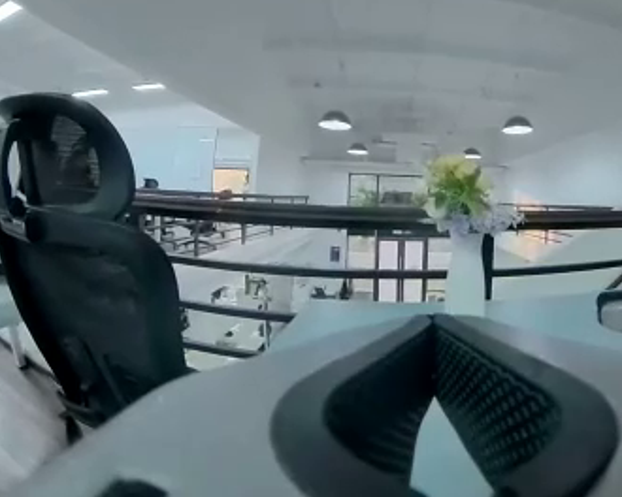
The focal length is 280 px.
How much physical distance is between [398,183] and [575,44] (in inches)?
193.74

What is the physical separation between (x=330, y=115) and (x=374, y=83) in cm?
170.1

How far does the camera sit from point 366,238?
8.12m

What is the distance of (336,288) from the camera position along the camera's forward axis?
7.77m

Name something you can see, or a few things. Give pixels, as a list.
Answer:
- black office chair (89,270)

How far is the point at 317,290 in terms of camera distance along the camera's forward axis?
7581mm

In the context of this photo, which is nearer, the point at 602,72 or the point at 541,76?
the point at 602,72

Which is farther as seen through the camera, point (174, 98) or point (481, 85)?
point (174, 98)

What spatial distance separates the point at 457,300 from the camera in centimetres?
56.2

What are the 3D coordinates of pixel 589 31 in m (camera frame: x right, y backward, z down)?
(3.497, -1.809, -2.870)

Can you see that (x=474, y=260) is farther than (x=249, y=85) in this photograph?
No

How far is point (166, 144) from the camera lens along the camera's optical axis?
5.19 meters

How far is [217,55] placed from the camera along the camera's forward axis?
3.48 metres

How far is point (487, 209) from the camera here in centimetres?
46.4

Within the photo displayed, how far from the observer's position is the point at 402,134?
607.6 centimetres

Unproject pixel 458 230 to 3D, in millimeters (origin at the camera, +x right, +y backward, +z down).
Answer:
(286, -512, -27)

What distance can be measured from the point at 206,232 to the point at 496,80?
18.339ft

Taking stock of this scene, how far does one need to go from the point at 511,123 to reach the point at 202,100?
15.357ft
